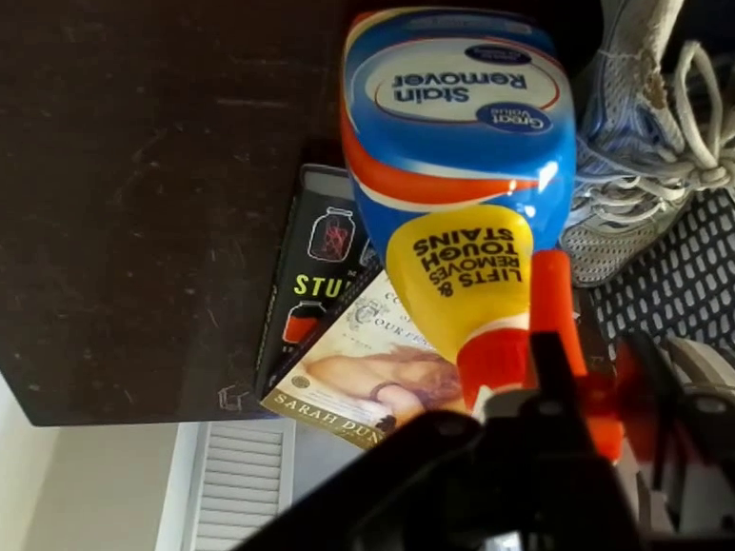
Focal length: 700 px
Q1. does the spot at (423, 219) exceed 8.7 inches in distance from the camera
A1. Yes

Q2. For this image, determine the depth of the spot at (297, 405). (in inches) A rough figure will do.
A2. ~22 inches

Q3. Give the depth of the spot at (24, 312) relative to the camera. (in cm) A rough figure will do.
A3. ~55 centimeters

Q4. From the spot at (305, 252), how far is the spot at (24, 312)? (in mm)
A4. ~224 millimeters

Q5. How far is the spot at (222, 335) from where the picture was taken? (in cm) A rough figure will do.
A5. ~58 centimeters

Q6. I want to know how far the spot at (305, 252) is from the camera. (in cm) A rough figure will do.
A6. ~47 centimeters

